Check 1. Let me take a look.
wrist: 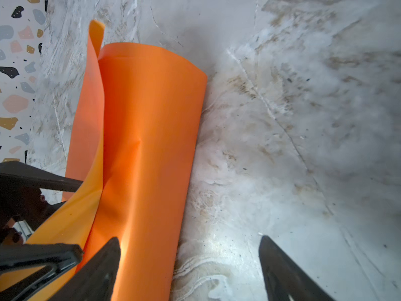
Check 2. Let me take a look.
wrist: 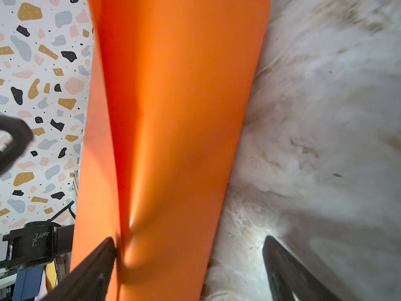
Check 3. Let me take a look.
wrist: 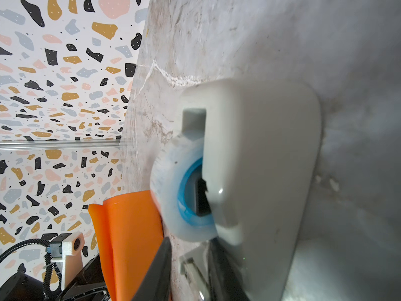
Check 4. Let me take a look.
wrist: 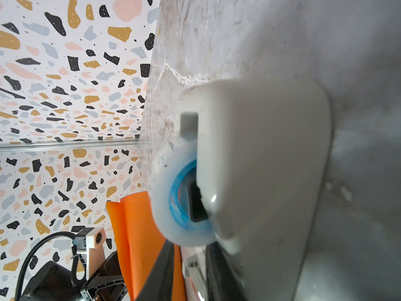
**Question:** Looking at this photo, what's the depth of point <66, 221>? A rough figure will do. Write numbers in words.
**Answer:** Seventy-seven centimetres

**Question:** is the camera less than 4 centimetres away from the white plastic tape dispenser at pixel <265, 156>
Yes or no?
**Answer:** No

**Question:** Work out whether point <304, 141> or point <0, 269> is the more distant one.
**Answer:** Point <0, 269>

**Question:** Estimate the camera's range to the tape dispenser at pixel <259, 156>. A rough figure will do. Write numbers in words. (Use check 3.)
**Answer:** Six centimetres

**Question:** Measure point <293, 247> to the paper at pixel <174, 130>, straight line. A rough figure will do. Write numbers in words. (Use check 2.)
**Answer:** Nine centimetres

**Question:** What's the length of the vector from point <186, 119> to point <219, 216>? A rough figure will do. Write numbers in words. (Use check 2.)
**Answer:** Eight centimetres

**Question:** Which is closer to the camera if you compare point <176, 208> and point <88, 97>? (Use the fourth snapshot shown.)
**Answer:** Point <176, 208>

